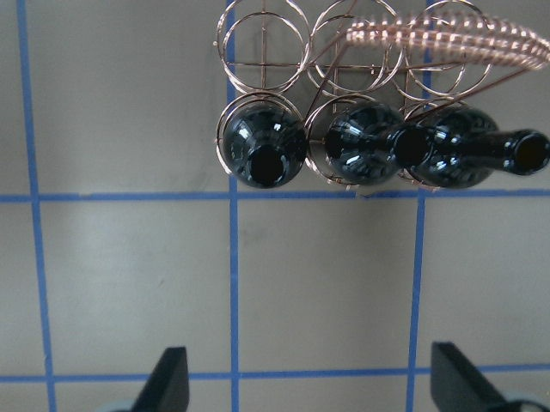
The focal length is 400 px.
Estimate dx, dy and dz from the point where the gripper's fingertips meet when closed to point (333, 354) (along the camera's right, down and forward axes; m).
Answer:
(0.064, 0.140, 0.373)

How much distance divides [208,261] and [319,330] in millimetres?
172

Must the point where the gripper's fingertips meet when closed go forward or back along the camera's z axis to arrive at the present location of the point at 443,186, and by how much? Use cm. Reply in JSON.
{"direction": "forward", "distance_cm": 19.1}

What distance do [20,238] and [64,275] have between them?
7.1 centimetres

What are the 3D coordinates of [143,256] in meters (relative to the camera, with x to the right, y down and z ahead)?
(-0.169, 0.064, 0.508)

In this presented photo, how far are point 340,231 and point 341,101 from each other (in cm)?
16.1

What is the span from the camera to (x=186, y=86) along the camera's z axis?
1.570ft

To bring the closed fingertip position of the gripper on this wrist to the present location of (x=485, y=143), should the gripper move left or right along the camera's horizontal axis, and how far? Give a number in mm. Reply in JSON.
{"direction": "right", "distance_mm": 135}

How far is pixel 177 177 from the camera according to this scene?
0.494 m

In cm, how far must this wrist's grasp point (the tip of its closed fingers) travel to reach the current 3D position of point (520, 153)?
18.9

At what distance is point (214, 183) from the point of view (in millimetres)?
497

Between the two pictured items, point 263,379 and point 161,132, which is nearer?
point 161,132

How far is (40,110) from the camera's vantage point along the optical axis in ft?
1.570

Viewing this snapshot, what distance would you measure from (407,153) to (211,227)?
310 mm

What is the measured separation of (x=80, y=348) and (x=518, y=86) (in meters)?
0.649

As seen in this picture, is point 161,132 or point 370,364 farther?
point 370,364

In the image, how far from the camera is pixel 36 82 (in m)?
0.474

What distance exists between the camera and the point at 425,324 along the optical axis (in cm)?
53.1

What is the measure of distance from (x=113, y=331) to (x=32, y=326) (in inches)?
4.17

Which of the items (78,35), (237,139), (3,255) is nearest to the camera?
(237,139)

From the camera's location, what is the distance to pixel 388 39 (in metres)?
0.174

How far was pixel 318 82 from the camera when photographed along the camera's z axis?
483mm

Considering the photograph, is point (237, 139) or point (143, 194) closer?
point (237, 139)

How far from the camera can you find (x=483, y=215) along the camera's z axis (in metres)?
0.512

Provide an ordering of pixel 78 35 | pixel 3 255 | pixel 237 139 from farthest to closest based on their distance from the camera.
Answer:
1. pixel 3 255
2. pixel 78 35
3. pixel 237 139

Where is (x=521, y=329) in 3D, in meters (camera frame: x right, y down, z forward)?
(0.329, 0.166, 0.536)

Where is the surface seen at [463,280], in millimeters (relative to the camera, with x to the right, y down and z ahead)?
(245, 97, 524)
